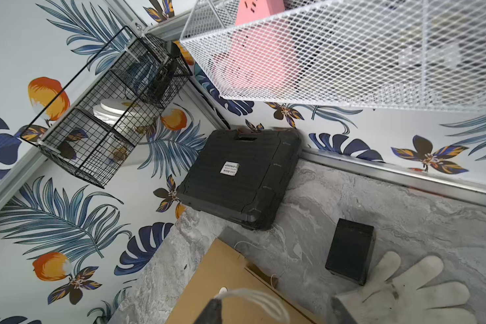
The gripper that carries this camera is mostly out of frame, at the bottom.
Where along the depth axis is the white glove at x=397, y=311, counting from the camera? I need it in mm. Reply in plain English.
The white glove at x=397, y=311 appears at a camera distance of 380 mm.
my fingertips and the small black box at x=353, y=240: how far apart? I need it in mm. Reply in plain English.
The gap between the jaw tips and the small black box at x=353, y=240 is about 374 mm.
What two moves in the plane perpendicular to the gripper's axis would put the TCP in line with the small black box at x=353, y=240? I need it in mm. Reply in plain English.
In the end effector's frame, pointing the fingers straight at the small black box at x=353, y=240 calls for a shift of 151 mm to the right and 194 mm down.
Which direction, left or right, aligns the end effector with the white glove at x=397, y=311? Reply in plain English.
With respect to the fingers, the white glove at x=397, y=311 is located on the right.
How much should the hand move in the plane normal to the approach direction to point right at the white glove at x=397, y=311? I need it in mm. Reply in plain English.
The in-plane displacement from the gripper axis to the white glove at x=397, y=311 amounts to 210 mm to the right and 262 mm down.
